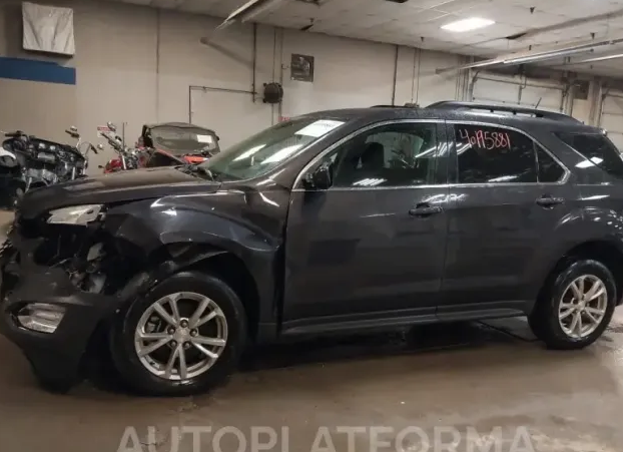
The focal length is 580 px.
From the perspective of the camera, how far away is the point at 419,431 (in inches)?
113

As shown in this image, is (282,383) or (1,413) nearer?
(1,413)

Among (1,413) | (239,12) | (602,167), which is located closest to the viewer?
(1,413)

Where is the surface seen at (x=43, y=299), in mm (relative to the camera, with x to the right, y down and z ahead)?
(-1271, 348, 2799)

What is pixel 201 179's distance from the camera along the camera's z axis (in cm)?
335

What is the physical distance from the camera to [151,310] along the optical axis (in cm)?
293

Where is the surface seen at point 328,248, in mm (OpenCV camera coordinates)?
(92, 123, 3235)

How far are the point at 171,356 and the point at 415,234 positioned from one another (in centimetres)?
154

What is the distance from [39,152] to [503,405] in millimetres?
8055

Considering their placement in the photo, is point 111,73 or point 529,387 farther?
point 111,73

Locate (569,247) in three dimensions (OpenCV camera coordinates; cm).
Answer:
(175, 14, 392)

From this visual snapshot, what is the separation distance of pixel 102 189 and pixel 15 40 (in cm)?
984

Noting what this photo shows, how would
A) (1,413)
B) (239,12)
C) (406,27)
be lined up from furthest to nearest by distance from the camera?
1. (406,27)
2. (239,12)
3. (1,413)

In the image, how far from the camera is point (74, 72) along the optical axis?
11582 millimetres

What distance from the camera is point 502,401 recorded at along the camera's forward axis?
3.28 metres

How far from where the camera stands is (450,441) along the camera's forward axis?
281cm

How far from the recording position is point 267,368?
354 centimetres

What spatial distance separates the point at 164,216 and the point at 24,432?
116 cm

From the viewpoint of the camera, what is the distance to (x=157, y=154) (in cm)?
538

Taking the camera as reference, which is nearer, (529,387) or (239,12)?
(529,387)

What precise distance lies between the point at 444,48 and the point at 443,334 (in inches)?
462

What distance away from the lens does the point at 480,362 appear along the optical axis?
152 inches

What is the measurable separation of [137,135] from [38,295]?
1006 cm
